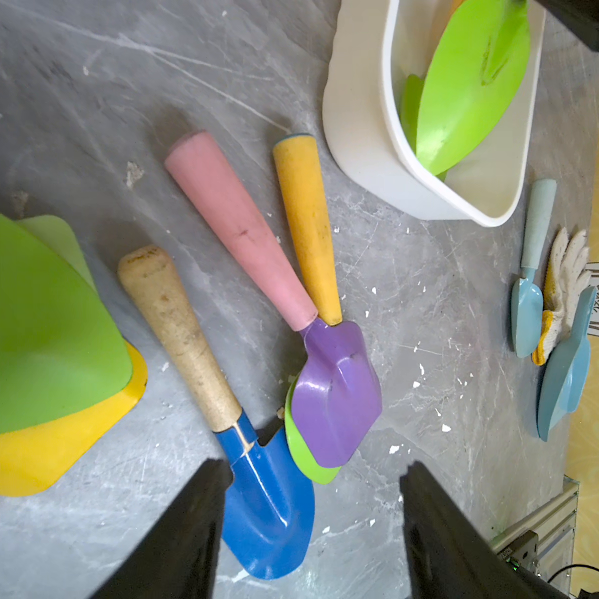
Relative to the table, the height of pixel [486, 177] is 1.6 inches.
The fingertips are 3.9 inches off the table.
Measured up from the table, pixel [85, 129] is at 0.0 inches.
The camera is 6.8 inches above the table.
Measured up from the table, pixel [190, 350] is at 0.8 inches.
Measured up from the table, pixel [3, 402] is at 1.0 inches.
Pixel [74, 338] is 0.9 inches above the table.
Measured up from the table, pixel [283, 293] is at 1.2 inches.
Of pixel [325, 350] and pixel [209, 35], pixel [209, 35] is lower.
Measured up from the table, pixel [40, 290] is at 1.0 inches.
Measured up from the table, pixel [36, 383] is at 1.0 inches.
